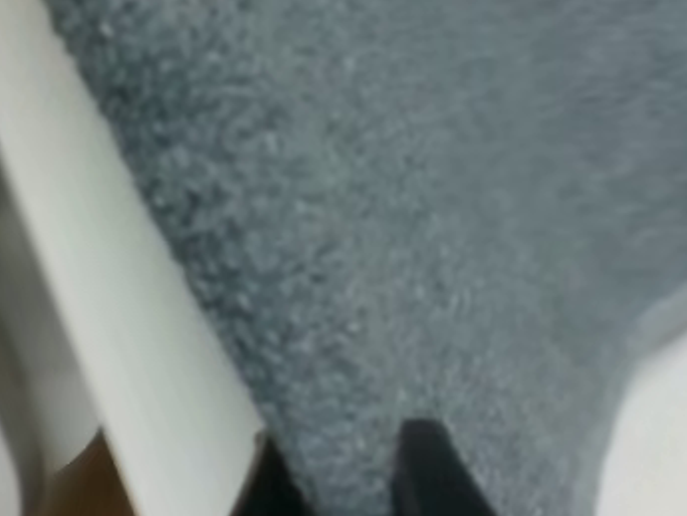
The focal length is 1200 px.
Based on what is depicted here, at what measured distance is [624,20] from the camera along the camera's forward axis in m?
0.245

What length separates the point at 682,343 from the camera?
0.893ft

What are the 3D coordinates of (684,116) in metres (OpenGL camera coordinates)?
(0.070, 0.029, -0.251)

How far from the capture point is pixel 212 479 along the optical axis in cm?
28.2

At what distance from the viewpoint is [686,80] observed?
25.0 centimetres

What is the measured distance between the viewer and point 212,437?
28.0 centimetres

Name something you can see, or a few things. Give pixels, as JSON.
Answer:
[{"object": "towel", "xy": [466, 92]}]

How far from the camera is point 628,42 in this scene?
246 millimetres

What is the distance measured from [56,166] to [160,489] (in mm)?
78

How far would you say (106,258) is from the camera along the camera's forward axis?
0.270 meters

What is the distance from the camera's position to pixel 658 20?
0.810ft

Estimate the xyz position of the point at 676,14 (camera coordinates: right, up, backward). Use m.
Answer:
(0.068, 0.050, -0.248)

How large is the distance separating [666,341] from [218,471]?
106mm
